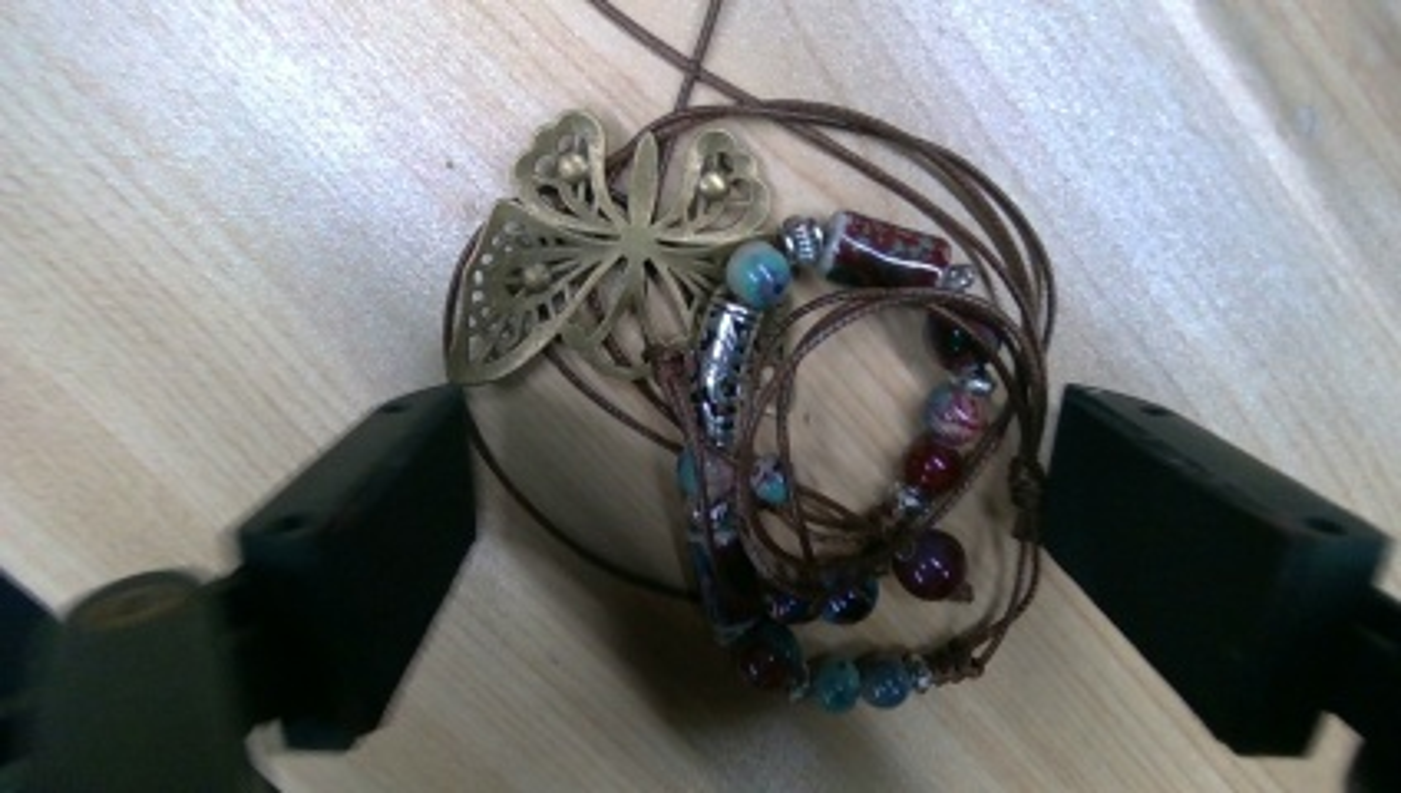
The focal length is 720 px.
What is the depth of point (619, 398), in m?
0.101
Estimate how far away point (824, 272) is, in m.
0.091
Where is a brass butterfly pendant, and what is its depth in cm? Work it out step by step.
Pixel: (596, 262)
Endpoints: (477, 242), (723, 271)
Size in the image = sqrt((723 - 477)^2 + (271 - 242)^2) = 248 px
Actual size: about 3.2 cm
Distance = focal length * actual size / size in the image = 720 * 3.2 / 248 = 9.3 cm
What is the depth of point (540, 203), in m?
0.094
